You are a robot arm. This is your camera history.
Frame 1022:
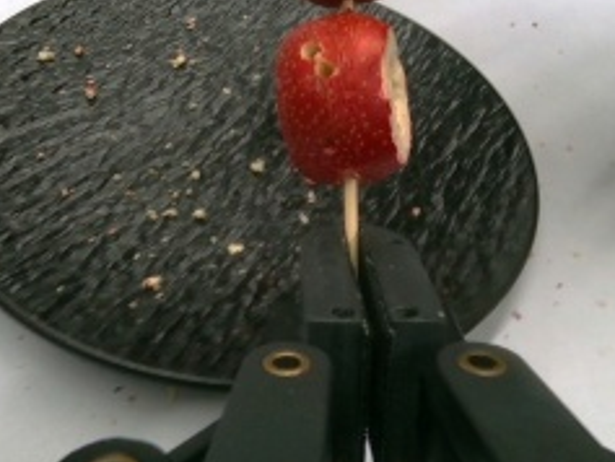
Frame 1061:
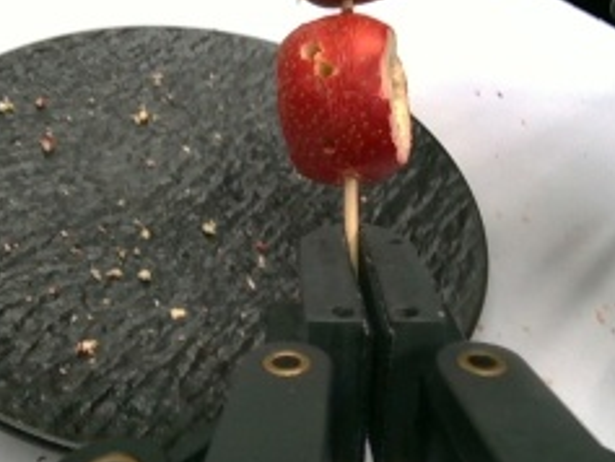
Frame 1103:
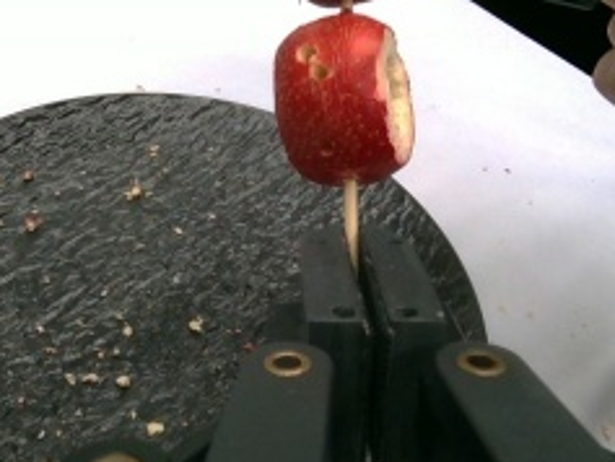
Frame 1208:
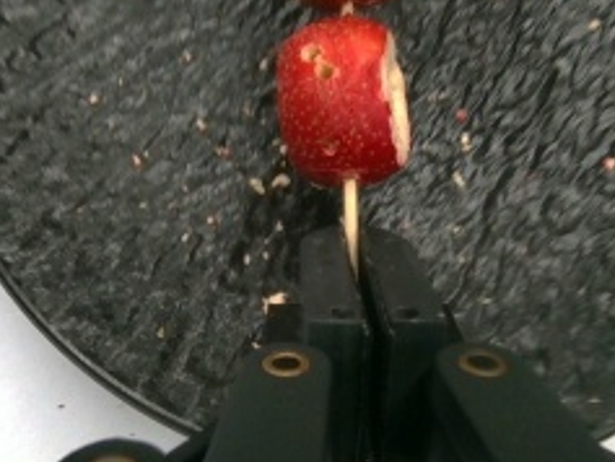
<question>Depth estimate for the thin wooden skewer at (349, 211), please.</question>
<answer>Measured from the camera, the thin wooden skewer at (349, 211) is 9.9 cm away.</answer>
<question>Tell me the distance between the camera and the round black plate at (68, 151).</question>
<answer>The distance between the lens and the round black plate at (68, 151) is 12.3 cm.</answer>
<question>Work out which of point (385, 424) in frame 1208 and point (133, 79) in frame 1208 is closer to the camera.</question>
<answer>Of point (385, 424) in frame 1208 and point (133, 79) in frame 1208, the lower depth value goes to point (385, 424) in frame 1208.</answer>
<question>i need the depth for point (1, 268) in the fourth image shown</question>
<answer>Looking through the camera, point (1, 268) in the fourth image shown is about 10.7 cm away.</answer>
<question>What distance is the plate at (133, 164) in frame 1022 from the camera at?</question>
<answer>The plate at (133, 164) in frame 1022 lies at roughly 19.2 cm from the camera.</answer>
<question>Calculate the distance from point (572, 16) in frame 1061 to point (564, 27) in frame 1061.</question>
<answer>The 3D distance between point (572, 16) in frame 1061 and point (564, 27) in frame 1061 comes to 2.8 cm.</answer>
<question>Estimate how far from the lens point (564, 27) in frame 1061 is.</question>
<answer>The depth of point (564, 27) in frame 1061 is 43.2 cm.</answer>
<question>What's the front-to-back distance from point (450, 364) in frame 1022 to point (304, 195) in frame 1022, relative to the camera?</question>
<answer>Compared with point (450, 364) in frame 1022, point (304, 195) in frame 1022 is farther from the lens by 12.6 cm.</answer>
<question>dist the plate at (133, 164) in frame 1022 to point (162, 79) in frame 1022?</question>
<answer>The direct distance between the plate at (133, 164) in frame 1022 and point (162, 79) in frame 1022 works out to 4.9 cm.</answer>
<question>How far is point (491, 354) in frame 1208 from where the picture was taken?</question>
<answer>The depth of point (491, 354) in frame 1208 is 7.4 cm.</answer>
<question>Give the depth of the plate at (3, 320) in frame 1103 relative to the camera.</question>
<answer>Measured from the camera, the plate at (3, 320) in frame 1103 is 16.9 cm away.</answer>
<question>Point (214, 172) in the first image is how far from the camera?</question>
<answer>The distance from the camera to point (214, 172) in the first image is 19.8 cm.</answer>
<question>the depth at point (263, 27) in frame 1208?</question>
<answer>The camera depth at point (263, 27) in frame 1208 is 14.8 cm.</answer>
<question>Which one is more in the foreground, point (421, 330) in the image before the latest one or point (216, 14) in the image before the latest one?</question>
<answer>Of point (421, 330) in the image before the latest one and point (216, 14) in the image before the latest one, nearest the camera position is point (421, 330) in the image before the latest one.</answer>
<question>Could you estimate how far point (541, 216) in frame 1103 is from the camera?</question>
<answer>In camera coordinates, point (541, 216) in frame 1103 has a depth of 30.3 cm.</answer>
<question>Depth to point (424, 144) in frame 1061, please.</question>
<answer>Point (424, 144) in frame 1061 sits 24.4 cm from the camera.</answer>
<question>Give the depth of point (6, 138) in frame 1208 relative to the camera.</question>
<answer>By my estimate, point (6, 138) in frame 1208 is 11.9 cm from the camera.</answer>
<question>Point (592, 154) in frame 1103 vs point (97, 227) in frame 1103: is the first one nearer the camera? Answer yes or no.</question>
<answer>no</answer>
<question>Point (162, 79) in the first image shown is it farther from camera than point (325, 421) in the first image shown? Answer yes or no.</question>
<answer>yes</answer>
